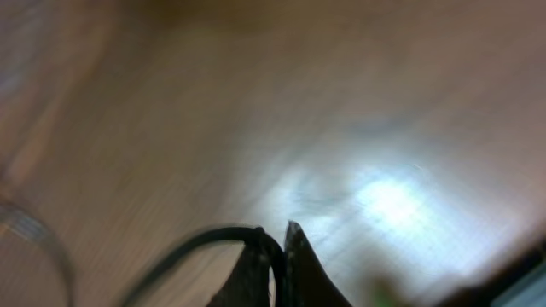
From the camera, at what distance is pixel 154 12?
0.631 ft

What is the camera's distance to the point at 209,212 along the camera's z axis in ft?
0.791

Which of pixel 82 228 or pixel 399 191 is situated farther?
pixel 82 228

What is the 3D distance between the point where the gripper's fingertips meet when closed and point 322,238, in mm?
160

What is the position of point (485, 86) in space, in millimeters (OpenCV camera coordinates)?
(152, -47, 194)

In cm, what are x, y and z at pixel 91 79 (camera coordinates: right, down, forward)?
(-13.7, -5.6, 21.0)

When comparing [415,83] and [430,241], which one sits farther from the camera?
[430,241]

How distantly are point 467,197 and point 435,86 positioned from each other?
97mm

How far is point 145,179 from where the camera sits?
23.4 centimetres

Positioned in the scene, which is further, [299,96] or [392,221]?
[392,221]

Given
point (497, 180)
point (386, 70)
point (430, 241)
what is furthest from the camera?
point (430, 241)

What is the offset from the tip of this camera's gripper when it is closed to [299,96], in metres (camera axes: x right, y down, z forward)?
(0.022, -0.076, 0.110)

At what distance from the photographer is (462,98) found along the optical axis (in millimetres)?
198

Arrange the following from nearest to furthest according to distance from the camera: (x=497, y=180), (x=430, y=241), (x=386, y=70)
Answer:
(x=386, y=70), (x=497, y=180), (x=430, y=241)

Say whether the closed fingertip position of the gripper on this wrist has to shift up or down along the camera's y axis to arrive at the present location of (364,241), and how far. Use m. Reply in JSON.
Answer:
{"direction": "down", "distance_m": 0.043}

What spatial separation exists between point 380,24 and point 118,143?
21.8 cm

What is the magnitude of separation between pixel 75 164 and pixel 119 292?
0.140 m

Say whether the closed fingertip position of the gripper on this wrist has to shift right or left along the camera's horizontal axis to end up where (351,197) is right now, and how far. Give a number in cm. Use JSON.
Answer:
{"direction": "right", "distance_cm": 6.7}

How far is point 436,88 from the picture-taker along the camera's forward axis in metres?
0.196

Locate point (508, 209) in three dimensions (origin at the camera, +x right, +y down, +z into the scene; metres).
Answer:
(0.193, 0.046, 0.223)

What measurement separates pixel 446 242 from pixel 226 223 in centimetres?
19.1

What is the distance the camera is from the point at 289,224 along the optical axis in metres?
0.240

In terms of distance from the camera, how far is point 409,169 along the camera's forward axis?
0.217 meters

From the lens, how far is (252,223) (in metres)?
0.241

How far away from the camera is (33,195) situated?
24.7cm

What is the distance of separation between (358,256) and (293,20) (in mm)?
201

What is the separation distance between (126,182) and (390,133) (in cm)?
21.9
